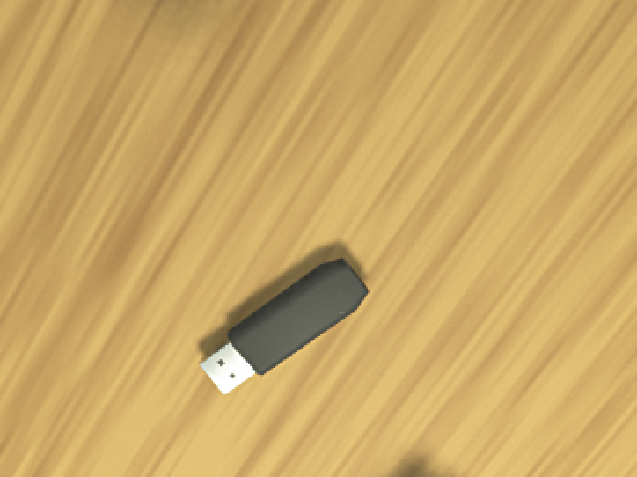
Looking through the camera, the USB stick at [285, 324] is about 214mm away.
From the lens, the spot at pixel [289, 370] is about 227mm away.
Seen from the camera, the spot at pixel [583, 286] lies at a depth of 224mm.
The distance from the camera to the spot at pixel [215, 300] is 219mm.
